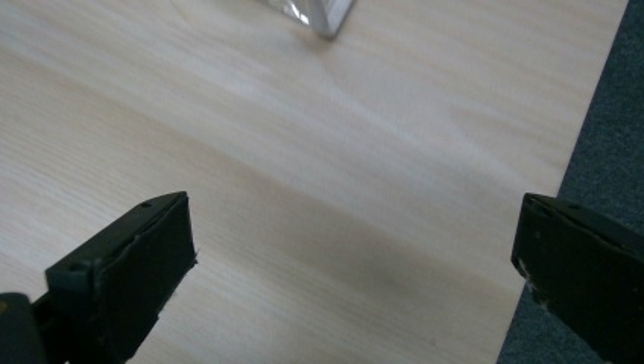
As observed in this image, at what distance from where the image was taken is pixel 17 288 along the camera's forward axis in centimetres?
14.2

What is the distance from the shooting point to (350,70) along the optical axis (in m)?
0.158

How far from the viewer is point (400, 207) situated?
14.7 centimetres

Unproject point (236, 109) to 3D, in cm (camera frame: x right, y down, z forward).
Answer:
(-4.0, -3.4, 15.5)

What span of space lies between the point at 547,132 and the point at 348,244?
0.106m

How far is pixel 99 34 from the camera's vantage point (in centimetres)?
16.2

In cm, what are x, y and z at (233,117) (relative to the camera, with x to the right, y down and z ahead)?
(-4.1, -3.0, 15.4)

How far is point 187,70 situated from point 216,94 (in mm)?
19

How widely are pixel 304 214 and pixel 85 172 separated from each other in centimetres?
10.2

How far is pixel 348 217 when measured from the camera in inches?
5.74

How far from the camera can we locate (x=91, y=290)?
0.056m

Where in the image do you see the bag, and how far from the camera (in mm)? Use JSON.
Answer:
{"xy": [319, 17], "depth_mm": 152}

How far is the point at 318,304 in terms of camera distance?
5.50 inches

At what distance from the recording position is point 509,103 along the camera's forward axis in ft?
0.508

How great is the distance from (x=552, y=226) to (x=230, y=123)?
5.08 inches
